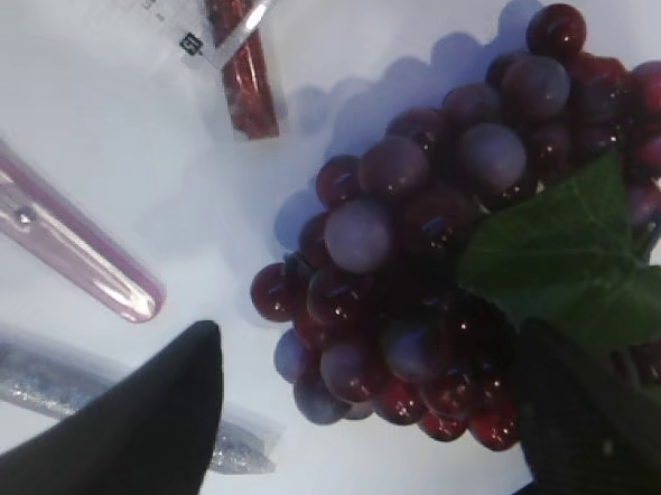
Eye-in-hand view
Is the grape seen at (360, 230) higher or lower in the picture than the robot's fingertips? higher
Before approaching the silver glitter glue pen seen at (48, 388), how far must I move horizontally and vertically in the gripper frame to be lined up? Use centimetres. left 10.3 centimetres / down 4.4 centimetres
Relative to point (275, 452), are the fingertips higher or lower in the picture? higher
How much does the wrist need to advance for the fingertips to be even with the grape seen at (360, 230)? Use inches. 0.8 inches
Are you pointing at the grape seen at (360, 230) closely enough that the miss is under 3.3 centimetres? yes
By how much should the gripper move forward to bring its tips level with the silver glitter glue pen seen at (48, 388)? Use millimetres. 46 millimetres
